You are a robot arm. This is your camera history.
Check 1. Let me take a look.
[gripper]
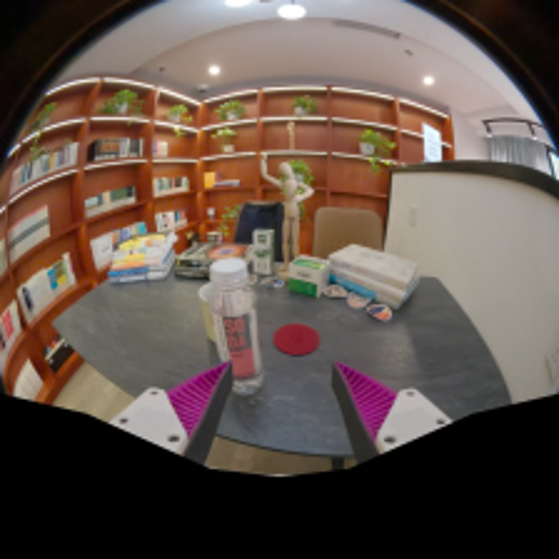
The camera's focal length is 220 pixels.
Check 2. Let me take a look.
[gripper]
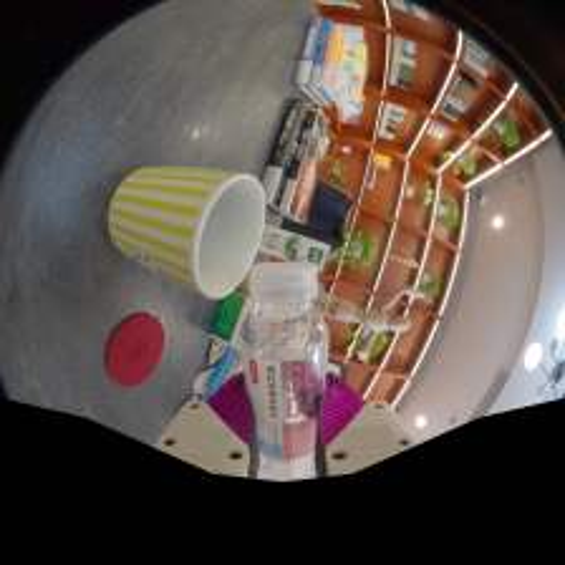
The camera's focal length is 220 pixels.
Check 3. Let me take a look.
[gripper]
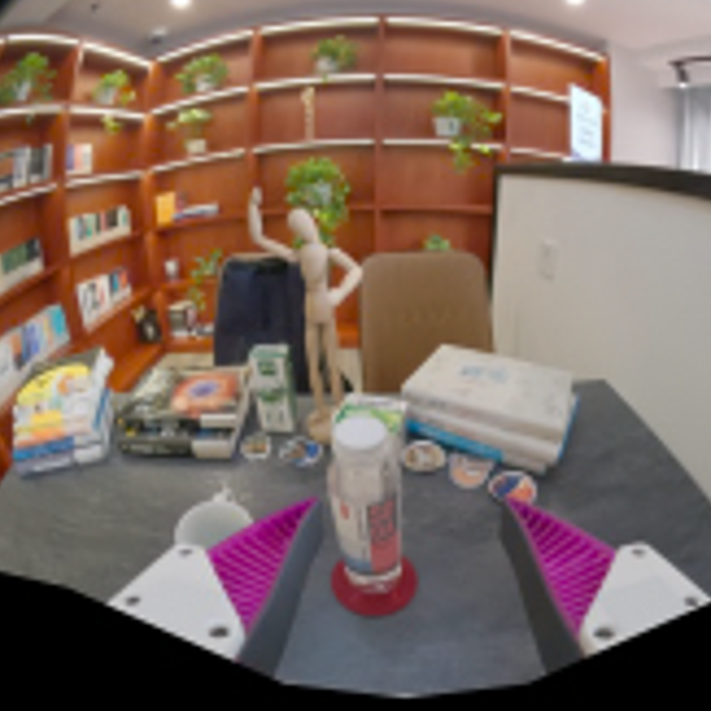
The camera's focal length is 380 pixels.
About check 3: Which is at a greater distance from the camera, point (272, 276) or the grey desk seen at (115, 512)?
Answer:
Point (272, 276) is further.
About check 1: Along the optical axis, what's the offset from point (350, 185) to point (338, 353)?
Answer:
Around -185.1cm, I think.
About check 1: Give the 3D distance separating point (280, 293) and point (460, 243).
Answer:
About 57.0cm, straight-line.
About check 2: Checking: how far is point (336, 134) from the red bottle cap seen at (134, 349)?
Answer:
Roughly 259.0cm in a straight line.
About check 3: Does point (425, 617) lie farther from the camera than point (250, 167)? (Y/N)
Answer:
N
